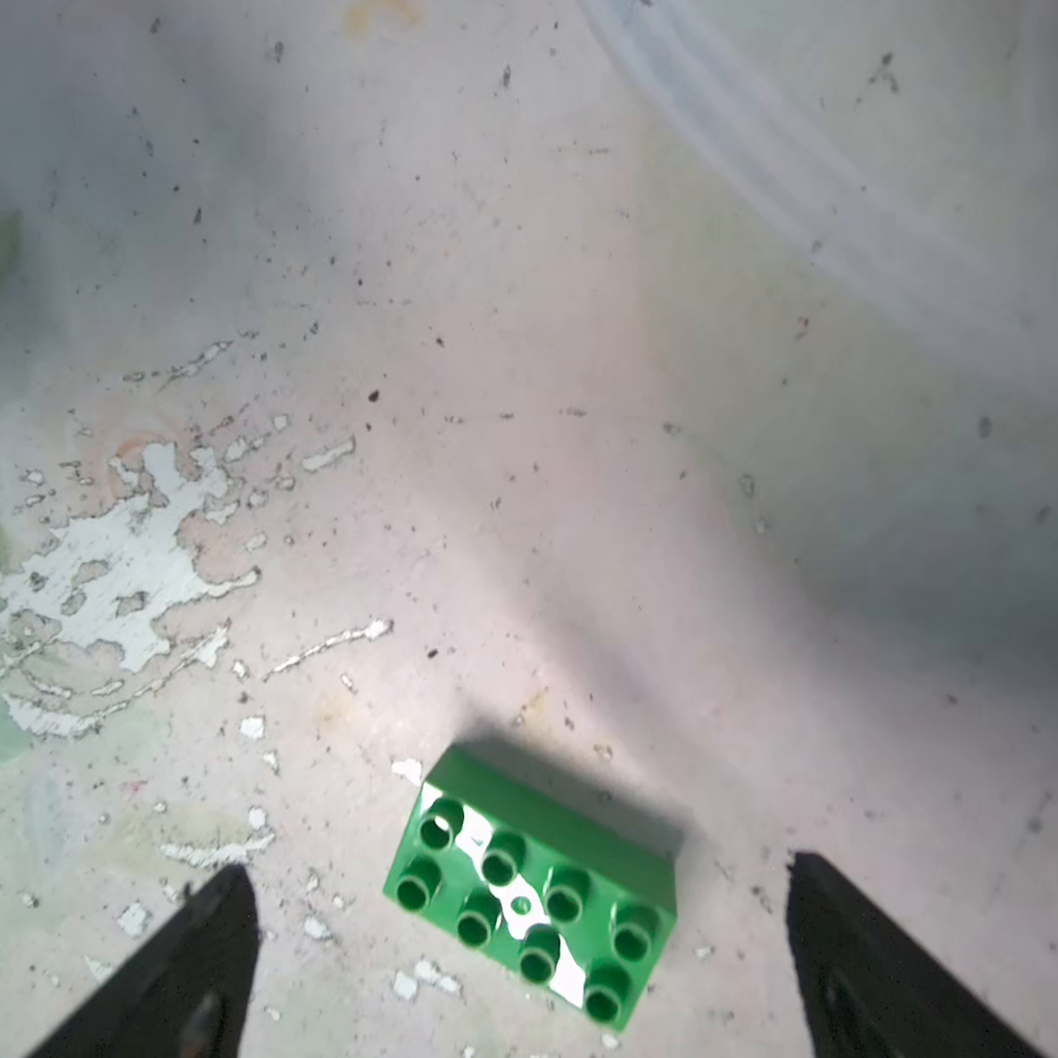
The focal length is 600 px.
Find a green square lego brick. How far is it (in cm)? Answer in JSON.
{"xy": [571, 918], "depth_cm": 13.7}
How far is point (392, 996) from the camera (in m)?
0.17
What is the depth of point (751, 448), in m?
0.14
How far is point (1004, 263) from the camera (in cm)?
12.8
